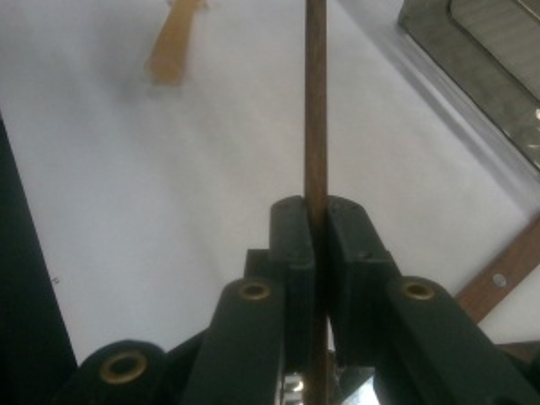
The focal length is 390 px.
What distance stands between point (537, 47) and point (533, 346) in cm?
13.9

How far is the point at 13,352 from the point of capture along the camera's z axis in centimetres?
21.2

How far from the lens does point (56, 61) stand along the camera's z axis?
9.02 inches

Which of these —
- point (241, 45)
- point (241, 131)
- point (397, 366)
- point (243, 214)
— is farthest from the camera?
point (241, 45)

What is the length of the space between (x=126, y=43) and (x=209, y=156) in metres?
0.097

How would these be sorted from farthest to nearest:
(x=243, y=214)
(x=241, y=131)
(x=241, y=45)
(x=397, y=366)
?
(x=241, y=45) → (x=241, y=131) → (x=243, y=214) → (x=397, y=366)

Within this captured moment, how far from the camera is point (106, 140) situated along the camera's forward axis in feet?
0.679

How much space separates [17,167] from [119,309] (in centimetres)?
10.1

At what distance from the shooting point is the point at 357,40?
0.251m

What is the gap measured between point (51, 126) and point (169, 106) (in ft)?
0.206

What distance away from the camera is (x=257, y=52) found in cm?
24.0

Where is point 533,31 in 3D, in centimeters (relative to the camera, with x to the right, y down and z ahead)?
(12.5, -8.1, 18.0)

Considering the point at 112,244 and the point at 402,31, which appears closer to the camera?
the point at 112,244

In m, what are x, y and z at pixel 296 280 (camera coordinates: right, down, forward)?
(0.005, 0.015, 0.075)

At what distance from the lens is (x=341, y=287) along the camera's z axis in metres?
0.080

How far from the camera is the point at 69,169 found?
0.199m

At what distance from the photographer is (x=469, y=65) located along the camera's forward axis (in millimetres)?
221

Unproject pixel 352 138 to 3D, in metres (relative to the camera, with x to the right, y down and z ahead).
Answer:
(0.046, -0.035, 0.216)

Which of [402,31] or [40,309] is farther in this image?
[402,31]

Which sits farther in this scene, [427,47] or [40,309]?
[427,47]

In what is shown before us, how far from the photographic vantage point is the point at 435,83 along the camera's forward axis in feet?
0.781

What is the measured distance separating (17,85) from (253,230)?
0.160 m

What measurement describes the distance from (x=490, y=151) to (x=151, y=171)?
0.187 meters
